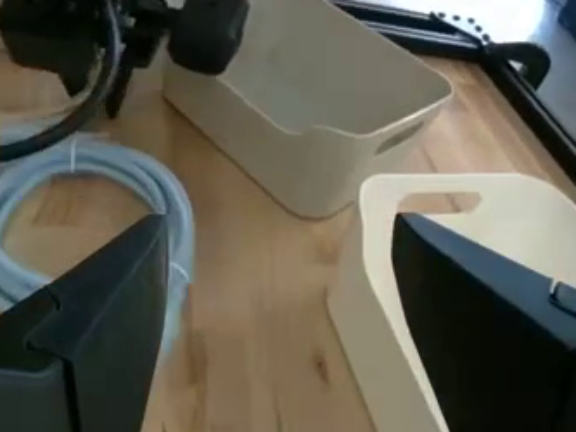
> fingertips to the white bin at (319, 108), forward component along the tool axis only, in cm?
36.9 cm
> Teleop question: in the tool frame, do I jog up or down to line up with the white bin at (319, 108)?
Down
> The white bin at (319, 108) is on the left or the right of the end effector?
Right
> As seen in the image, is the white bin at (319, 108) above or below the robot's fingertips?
Above
